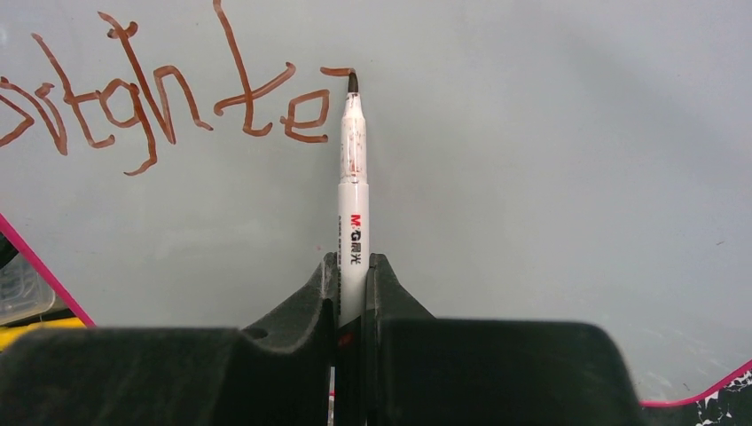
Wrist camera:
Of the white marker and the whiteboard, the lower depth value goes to the white marker.
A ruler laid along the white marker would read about 0.08 m.
